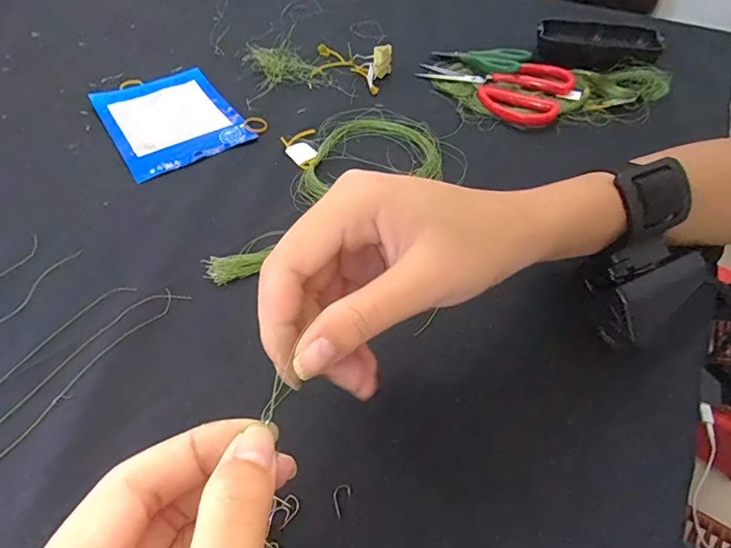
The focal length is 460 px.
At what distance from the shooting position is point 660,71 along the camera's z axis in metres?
0.412

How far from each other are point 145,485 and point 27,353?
0.587 ft

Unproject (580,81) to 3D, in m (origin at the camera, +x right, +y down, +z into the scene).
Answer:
(0.193, -0.173, 0.415)

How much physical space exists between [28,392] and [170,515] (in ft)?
0.505

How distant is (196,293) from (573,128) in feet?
1.045

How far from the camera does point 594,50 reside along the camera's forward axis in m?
0.436

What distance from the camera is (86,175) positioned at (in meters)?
0.344

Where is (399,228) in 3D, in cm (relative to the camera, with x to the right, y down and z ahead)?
(1.3, -1.7, 17.1)

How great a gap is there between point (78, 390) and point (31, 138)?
0.831 ft

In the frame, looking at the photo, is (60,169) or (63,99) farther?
(63,99)

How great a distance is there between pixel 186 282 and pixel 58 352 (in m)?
0.075

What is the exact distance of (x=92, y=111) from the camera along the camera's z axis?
400 millimetres

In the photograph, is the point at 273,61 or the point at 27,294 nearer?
the point at 27,294

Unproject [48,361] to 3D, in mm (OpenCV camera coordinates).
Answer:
(-168, 46, 246)

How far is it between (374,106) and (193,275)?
223 mm

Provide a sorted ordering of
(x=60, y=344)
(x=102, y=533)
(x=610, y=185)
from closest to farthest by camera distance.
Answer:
(x=102, y=533)
(x=610, y=185)
(x=60, y=344)

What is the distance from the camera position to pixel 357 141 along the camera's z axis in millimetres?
376

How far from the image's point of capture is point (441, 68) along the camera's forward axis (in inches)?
17.53

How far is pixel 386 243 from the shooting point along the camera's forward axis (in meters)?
0.175

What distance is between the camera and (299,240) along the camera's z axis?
16.2cm

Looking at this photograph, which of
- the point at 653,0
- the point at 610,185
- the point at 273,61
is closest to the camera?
the point at 610,185

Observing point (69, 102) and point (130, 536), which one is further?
point (69, 102)

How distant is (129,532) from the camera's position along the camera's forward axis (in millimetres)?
114
